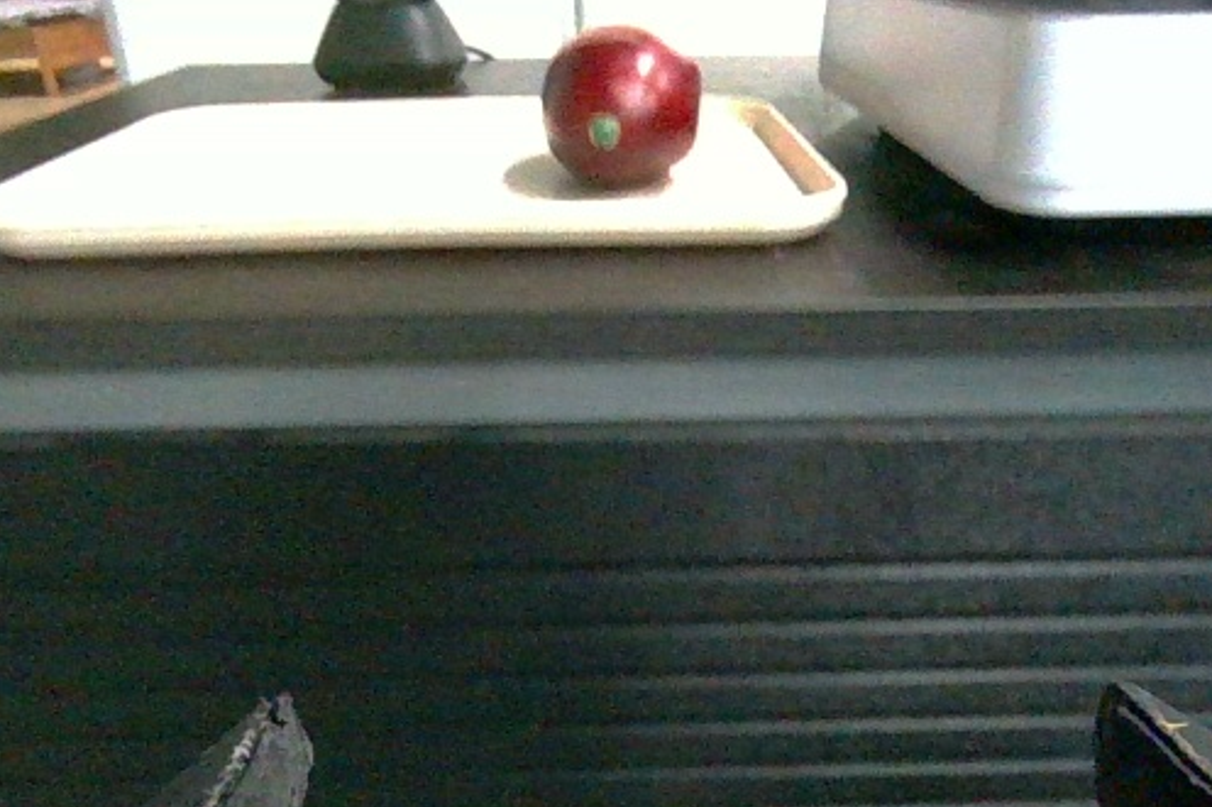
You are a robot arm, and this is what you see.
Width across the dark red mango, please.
2.4in
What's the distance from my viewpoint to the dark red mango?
13.9in
